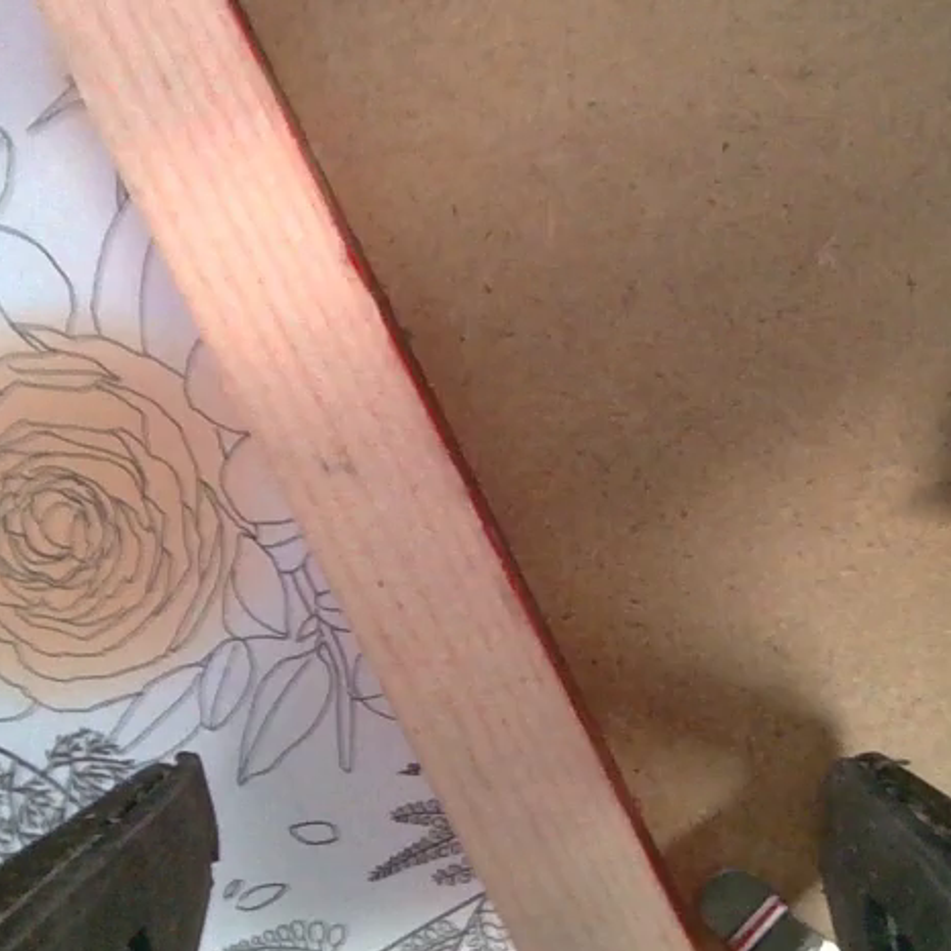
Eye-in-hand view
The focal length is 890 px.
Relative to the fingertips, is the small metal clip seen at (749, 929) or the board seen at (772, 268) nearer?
The small metal clip
